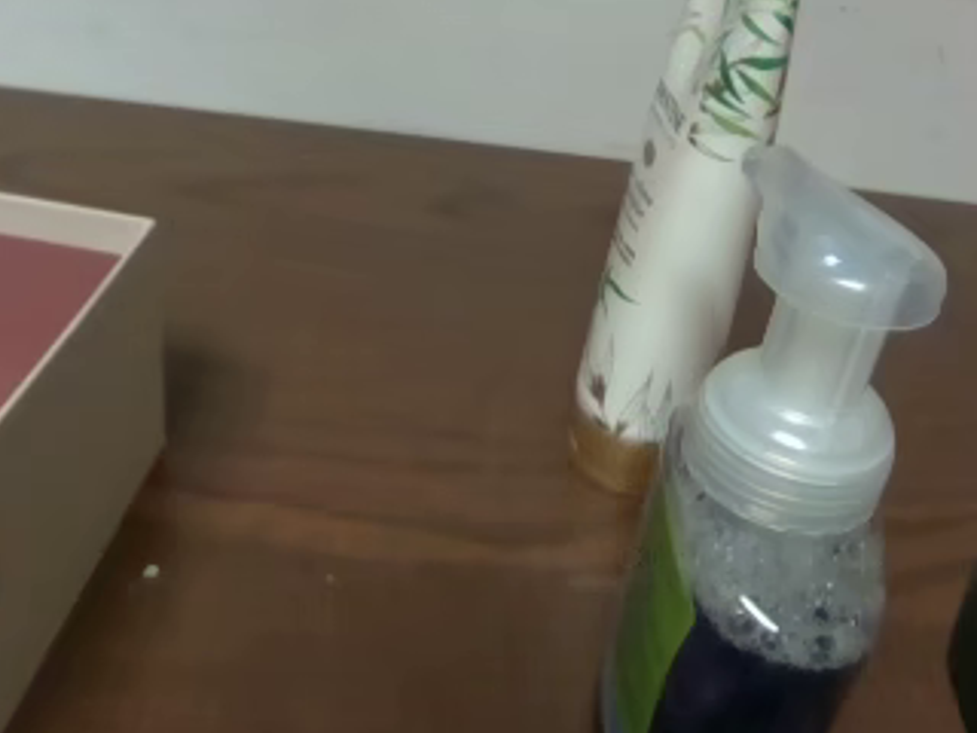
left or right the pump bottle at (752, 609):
right
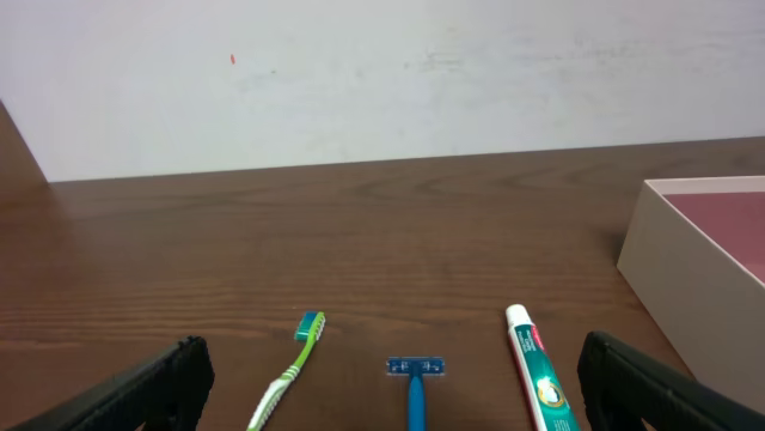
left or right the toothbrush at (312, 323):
left
